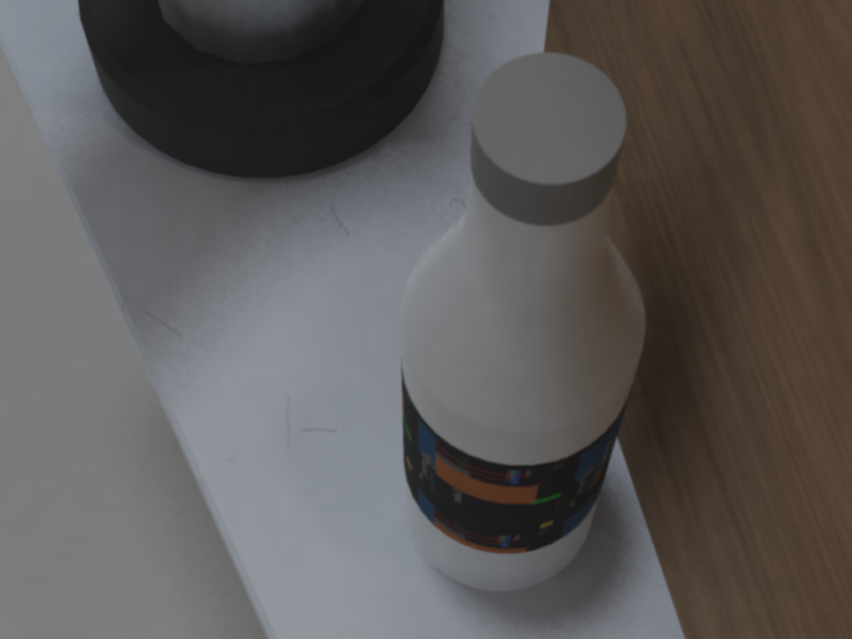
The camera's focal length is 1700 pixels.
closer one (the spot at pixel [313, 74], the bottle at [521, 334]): The bottle at [521, 334]
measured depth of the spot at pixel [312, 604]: 53 centimeters
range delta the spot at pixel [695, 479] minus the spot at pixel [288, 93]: -10 centimeters
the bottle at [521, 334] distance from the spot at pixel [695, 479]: 11 centimeters
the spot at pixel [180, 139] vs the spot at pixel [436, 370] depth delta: 17 centimeters
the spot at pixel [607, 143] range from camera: 33 centimeters
